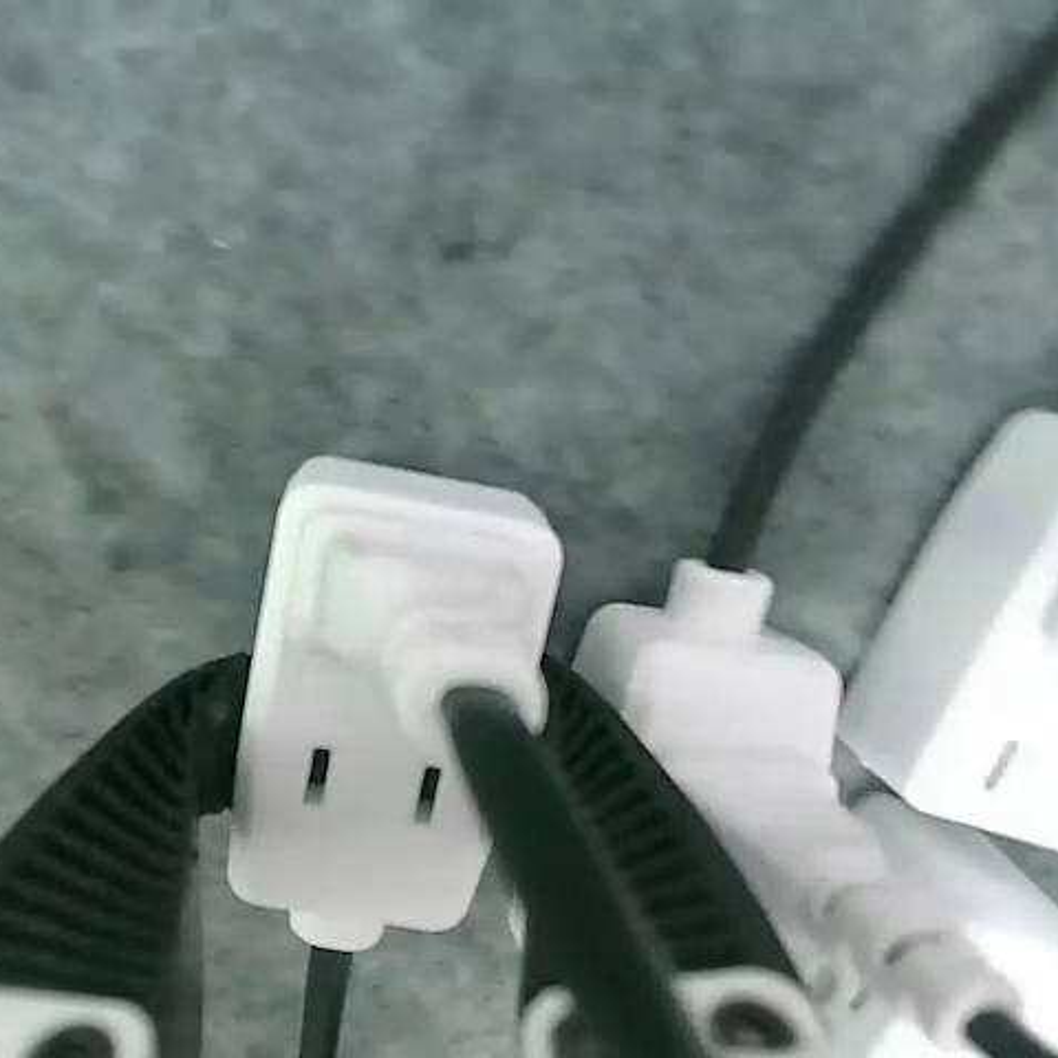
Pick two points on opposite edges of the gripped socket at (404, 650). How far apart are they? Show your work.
Real size ~ 5.9 cm
Opposite edges: (353, 950), (434, 477)
Size in the image = sqrt((434 - 353)**2 + (950 - 477)**2) = 480 px
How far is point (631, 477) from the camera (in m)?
0.13
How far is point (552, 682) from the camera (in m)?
0.12
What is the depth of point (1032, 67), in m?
0.11
